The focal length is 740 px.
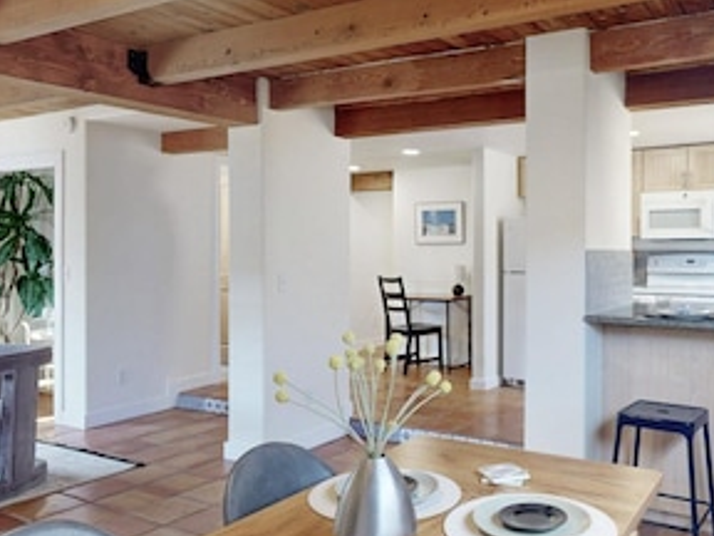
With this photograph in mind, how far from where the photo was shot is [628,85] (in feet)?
14.0

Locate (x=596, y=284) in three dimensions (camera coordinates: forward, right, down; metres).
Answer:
(3.74, 1.17, 0.08)

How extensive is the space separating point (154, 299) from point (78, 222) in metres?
0.92

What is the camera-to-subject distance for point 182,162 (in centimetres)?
622

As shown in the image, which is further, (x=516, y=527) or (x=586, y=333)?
(x=586, y=333)

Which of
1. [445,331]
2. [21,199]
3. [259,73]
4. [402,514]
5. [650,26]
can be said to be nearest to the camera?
[402,514]

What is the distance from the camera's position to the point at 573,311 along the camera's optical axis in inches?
143

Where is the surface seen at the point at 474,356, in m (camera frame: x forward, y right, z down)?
(6.90, 1.06, 0.80)

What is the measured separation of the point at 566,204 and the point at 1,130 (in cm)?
470

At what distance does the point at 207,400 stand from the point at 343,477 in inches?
167

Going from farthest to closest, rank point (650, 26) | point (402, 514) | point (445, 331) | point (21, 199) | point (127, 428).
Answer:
1. point (445, 331)
2. point (21, 199)
3. point (127, 428)
4. point (650, 26)
5. point (402, 514)

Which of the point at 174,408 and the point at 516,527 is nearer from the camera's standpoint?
the point at 516,527

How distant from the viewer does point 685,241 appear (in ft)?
23.0

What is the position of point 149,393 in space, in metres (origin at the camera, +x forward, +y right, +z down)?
(5.97, -1.69, 1.01)

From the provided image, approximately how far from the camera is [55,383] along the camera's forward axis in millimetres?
5670

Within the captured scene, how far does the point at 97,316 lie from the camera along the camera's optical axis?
17.9 ft

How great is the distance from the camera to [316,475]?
7.28 ft

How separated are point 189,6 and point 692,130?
175 inches

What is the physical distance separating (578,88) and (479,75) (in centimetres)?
58

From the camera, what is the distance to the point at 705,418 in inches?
130

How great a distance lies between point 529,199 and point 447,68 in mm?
915

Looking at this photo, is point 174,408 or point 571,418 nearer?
point 571,418

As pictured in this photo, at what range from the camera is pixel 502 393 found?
6.61m
